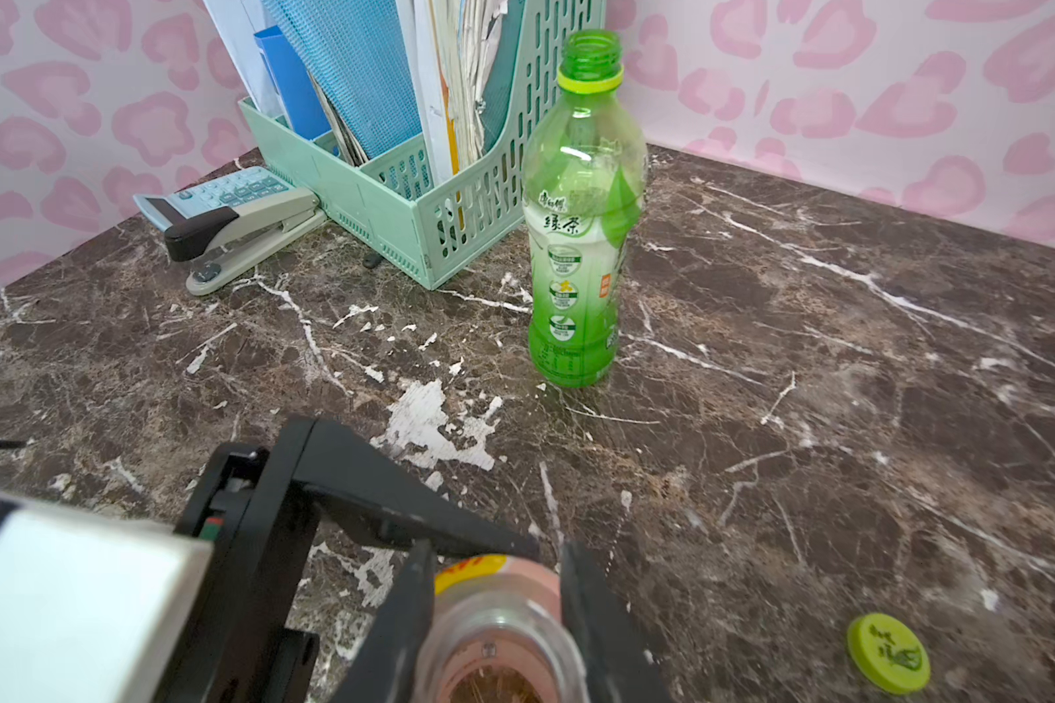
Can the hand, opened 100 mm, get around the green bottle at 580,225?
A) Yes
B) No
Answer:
A) Yes
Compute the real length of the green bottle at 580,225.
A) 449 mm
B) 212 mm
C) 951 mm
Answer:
B) 212 mm
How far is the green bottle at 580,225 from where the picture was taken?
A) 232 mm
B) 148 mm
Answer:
A) 232 mm
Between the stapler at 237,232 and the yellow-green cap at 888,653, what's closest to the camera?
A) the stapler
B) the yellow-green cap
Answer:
B) the yellow-green cap
